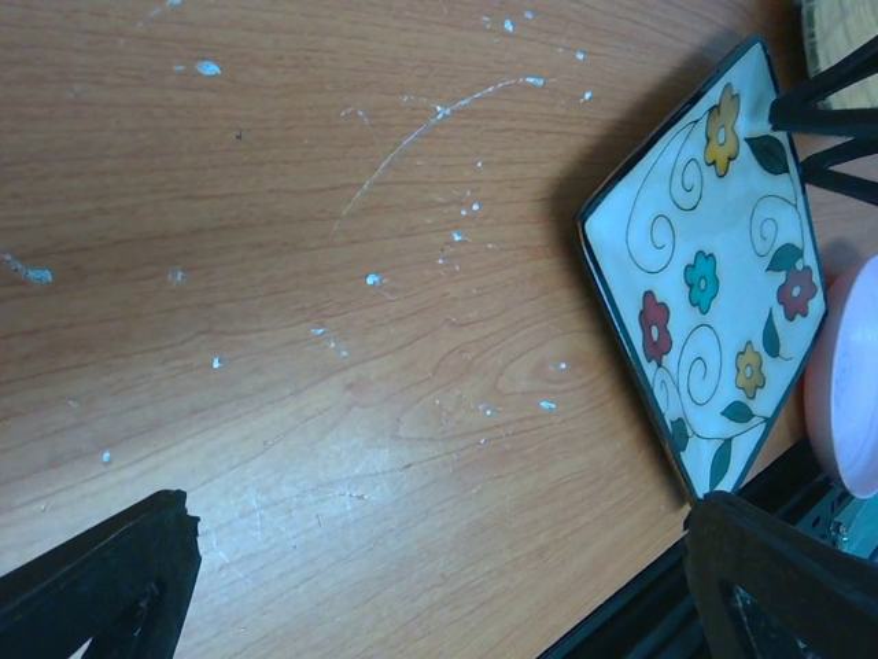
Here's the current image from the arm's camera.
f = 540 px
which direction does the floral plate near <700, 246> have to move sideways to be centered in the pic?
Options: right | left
left
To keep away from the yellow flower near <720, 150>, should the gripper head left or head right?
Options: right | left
left
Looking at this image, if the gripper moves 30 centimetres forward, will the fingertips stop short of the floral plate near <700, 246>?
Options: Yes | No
No
